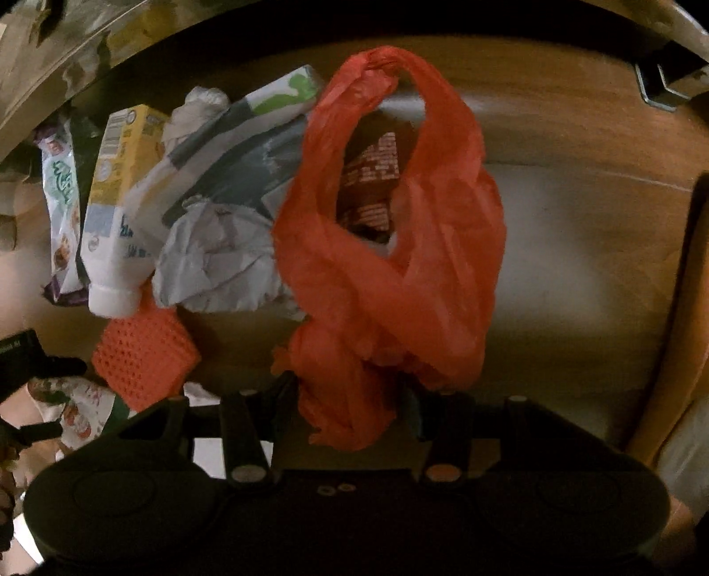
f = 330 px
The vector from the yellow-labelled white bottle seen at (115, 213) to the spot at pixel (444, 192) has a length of one hundred seventy-six millimetres.
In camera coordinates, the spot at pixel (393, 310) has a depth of ninety-five millimetres.
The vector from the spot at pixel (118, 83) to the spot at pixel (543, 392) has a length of four hundred seventeen millimetres.
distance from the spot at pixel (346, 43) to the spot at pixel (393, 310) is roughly one hundred seventy-six millimetres
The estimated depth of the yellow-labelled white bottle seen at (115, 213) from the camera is one hundred fifty-one millimetres.
